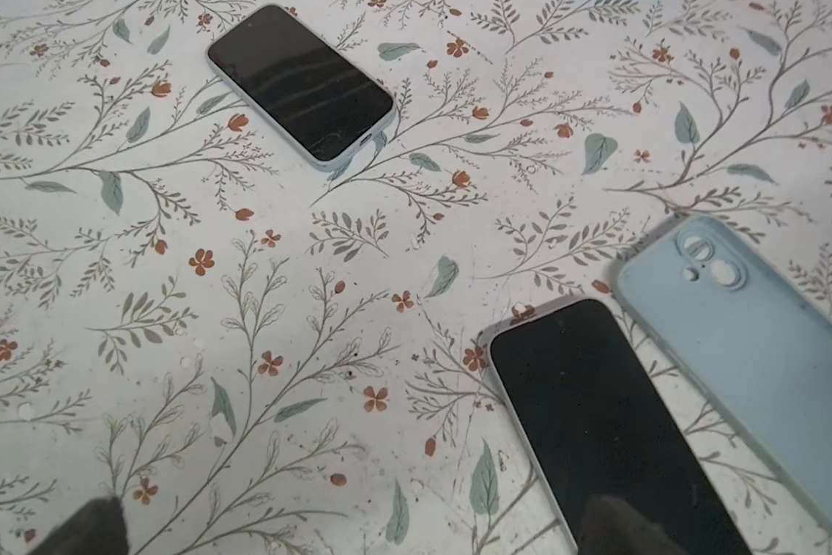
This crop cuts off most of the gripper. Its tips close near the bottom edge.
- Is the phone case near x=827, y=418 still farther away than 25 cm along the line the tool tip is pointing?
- no
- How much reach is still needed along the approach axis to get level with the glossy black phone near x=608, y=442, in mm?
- about 111 mm
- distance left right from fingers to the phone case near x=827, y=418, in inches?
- right 9.3 in
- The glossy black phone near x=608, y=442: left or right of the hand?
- right
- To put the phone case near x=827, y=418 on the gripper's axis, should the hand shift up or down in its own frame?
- down
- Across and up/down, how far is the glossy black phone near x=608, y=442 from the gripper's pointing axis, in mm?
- right 127 mm / down 101 mm
